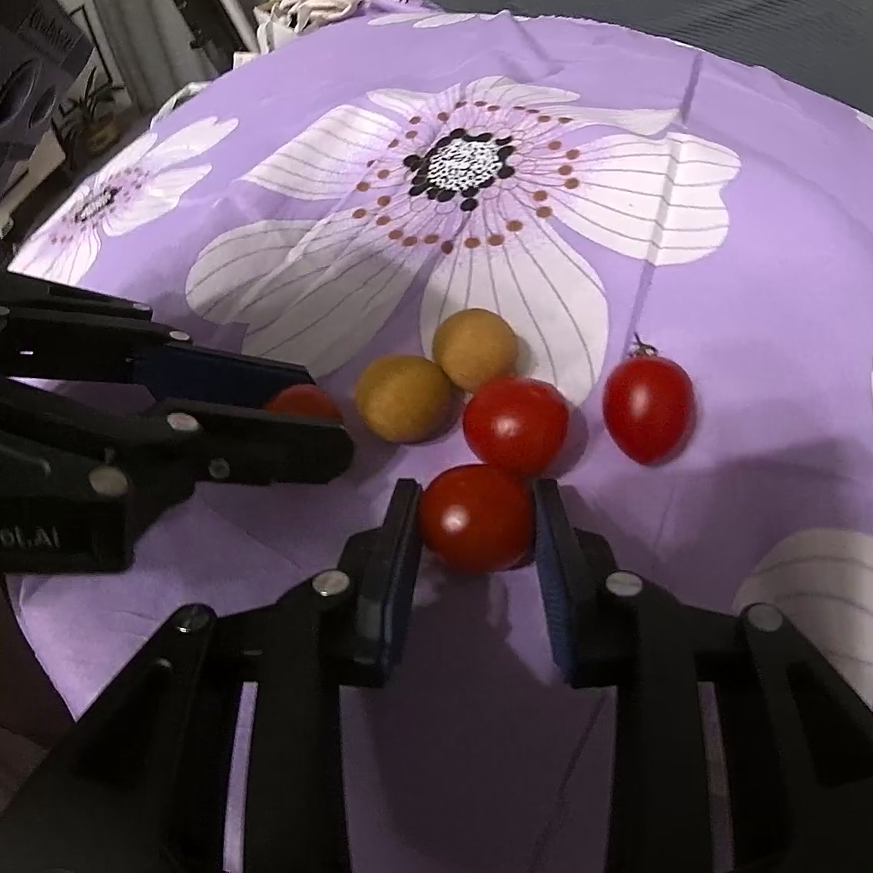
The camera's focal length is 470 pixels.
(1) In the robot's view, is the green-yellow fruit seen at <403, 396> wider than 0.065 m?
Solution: No.
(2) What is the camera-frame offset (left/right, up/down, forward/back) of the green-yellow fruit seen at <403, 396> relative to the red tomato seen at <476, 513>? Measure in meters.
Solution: Left: 0.021 m / up: 0.026 m / forward: 0.027 m.
